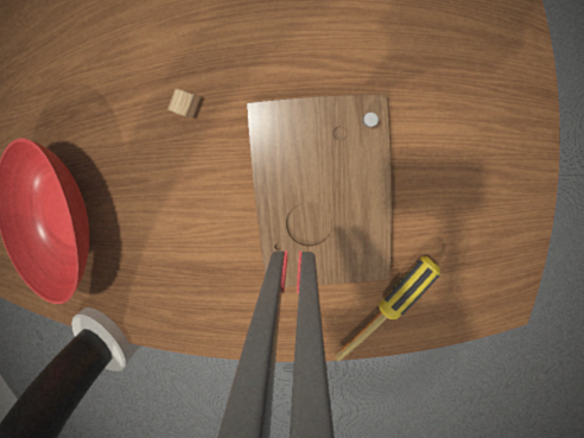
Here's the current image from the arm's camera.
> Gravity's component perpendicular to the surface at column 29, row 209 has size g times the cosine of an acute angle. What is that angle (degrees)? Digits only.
43
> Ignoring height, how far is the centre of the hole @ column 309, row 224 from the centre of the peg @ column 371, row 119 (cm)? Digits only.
8.8
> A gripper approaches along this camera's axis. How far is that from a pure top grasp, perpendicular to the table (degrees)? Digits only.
17
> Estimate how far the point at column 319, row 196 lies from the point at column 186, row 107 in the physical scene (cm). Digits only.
12.1
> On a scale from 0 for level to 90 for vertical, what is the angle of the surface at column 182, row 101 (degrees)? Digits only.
1
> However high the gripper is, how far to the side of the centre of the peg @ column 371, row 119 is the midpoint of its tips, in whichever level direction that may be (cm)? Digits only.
7.9
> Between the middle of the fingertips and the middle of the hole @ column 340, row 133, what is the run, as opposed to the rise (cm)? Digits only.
6.0
